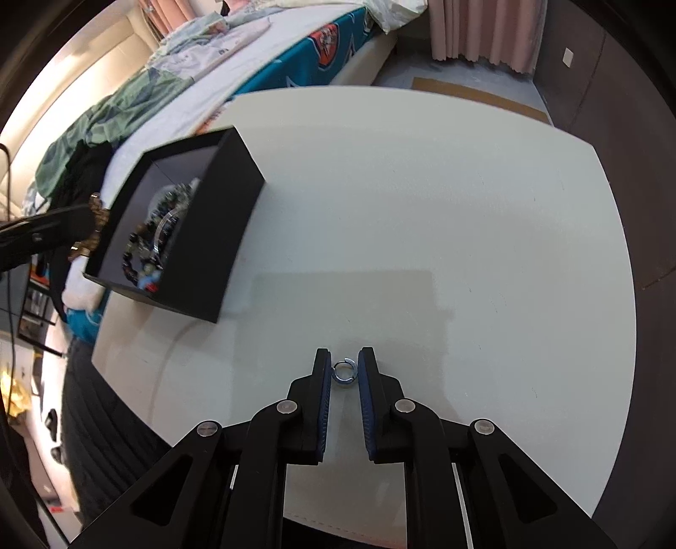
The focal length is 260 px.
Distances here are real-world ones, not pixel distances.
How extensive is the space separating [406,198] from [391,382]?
0.119m

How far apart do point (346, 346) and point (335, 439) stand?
51 millimetres

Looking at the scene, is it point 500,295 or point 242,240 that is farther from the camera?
point 242,240

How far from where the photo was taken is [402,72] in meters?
0.938

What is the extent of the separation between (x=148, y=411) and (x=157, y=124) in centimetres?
44.2

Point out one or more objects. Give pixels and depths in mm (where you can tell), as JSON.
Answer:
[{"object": "white table", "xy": [423, 190], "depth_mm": 162}, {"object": "small silver ring", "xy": [344, 374]}, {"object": "box", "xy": [228, 220], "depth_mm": 157}]

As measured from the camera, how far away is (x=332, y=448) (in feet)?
0.393

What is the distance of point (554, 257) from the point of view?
129 mm

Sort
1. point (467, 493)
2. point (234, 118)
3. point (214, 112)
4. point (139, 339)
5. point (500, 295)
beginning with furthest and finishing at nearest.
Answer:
point (214, 112) → point (234, 118) → point (139, 339) → point (500, 295) → point (467, 493)

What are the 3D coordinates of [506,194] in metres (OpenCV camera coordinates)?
(0.119, -0.070, 0.151)

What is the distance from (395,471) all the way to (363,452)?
2.1 cm

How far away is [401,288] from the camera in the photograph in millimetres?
143

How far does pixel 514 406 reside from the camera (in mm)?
109

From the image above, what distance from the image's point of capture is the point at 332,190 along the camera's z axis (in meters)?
0.174

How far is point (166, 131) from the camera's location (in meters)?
0.267

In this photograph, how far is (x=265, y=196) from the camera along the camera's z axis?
0.184 m

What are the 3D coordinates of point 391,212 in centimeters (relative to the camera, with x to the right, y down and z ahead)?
(3.2, -5.0, 16.0)

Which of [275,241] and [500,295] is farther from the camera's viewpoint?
[275,241]
